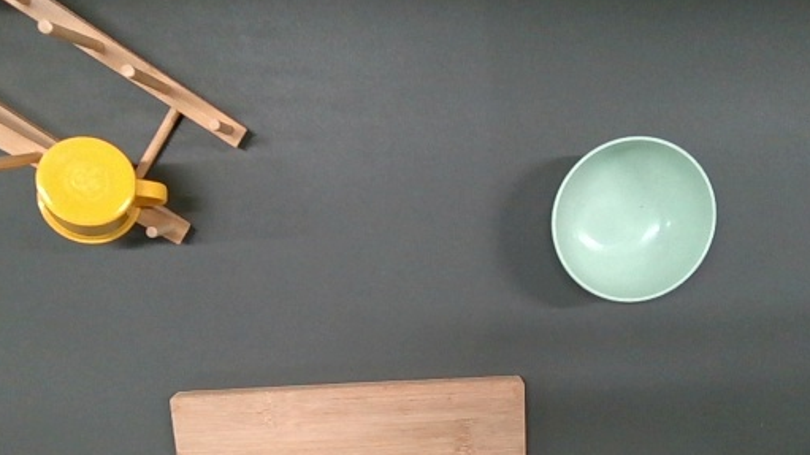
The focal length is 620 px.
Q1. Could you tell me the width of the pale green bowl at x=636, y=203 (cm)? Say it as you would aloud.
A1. thirteen centimetres

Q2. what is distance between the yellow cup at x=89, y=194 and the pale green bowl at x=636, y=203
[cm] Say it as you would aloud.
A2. forty-four centimetres

